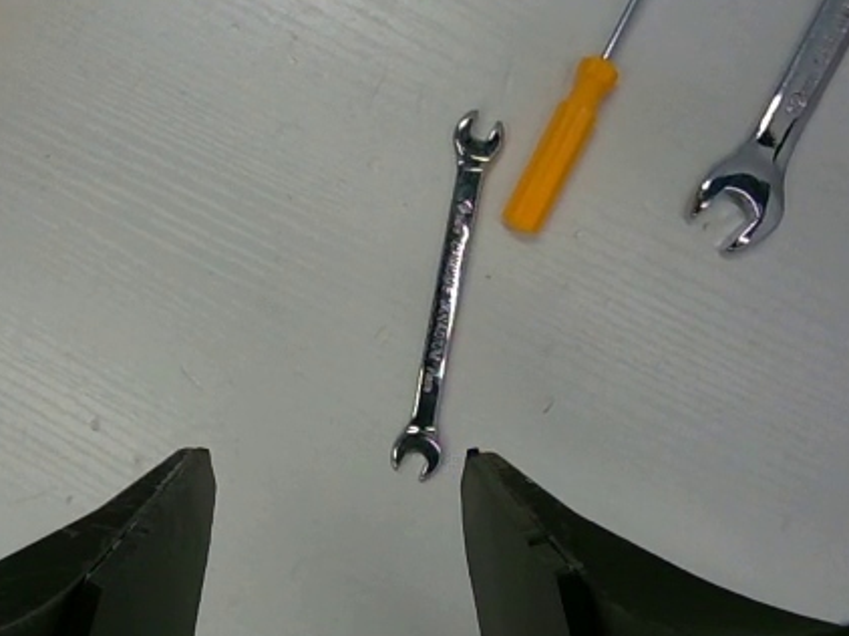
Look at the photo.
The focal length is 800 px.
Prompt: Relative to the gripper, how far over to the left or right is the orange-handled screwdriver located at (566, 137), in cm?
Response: Right 6.3 centimetres.

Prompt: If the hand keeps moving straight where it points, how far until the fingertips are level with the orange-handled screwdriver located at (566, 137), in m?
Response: About 0.104 metres.

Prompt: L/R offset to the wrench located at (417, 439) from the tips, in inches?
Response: Right 1.0 inches.

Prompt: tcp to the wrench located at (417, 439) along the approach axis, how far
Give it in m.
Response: About 0.056 metres.

